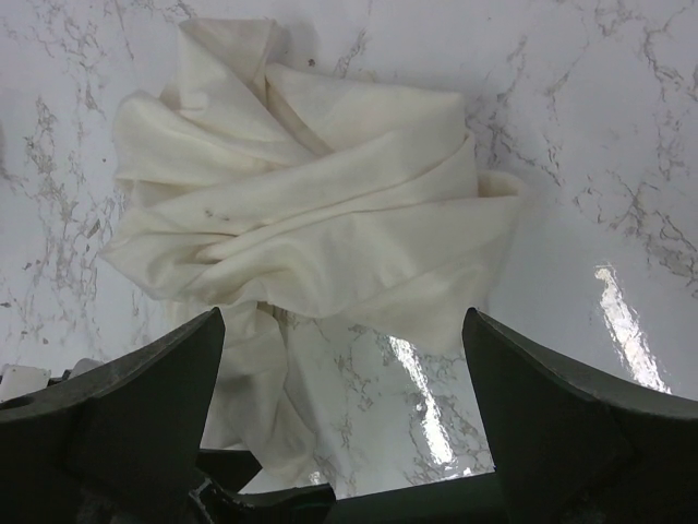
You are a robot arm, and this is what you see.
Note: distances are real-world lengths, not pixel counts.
Estimate the distance that separates point column 381, row 129 and point column 231, row 137.
=> 9.3 centimeters
Estimate, in the real 3D scene, the distance from point column 314, row 46 to point column 390, row 336.
=> 22.3 centimeters
Which object, point column 56, row 403 or point column 656, row 378, has more distance to the camera?
=> Point column 656, row 378
distance point column 56, row 403 and point column 295, row 289
=> 18.1 centimeters
From where this photo was taken, how far away is point column 314, row 46?
=> 32.1 centimeters
